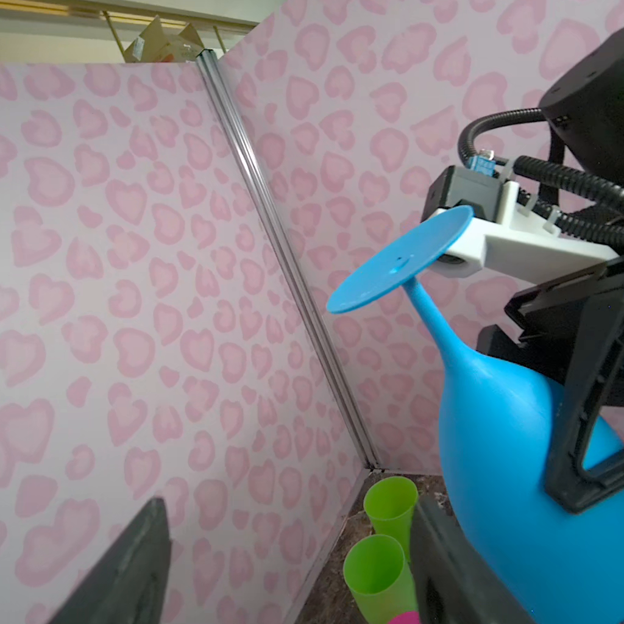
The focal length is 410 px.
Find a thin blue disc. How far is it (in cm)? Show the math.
Pixel: (442, 236)
Edges: (329, 310), (472, 211)
Apparent span = sqrt((472 - 329)^2 + (310 - 211)^2) = 174 px
True span: about 7.5 cm
Depth = focal length * true span / apparent span = 410 * 7.5 / 174 = 17.7 cm
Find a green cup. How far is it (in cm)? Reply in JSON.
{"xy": [377, 574], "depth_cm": 55.9}
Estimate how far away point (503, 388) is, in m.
0.18
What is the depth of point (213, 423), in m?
0.71
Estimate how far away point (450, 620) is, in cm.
7.4
